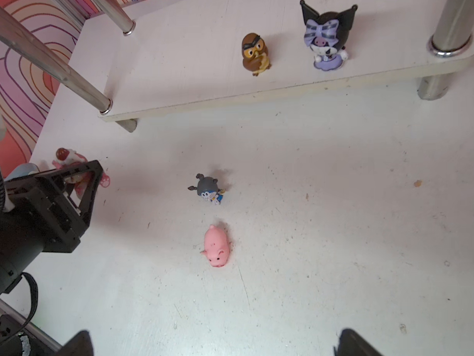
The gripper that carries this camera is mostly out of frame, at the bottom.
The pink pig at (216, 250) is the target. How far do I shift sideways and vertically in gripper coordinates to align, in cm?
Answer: 0.2 cm right, then 11.9 cm down
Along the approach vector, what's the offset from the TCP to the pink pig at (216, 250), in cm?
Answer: 20.9 cm
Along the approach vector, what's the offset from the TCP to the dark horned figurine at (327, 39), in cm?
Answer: 22.1 cm
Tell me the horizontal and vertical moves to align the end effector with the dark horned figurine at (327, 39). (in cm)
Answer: 10.6 cm right, then 10.2 cm up
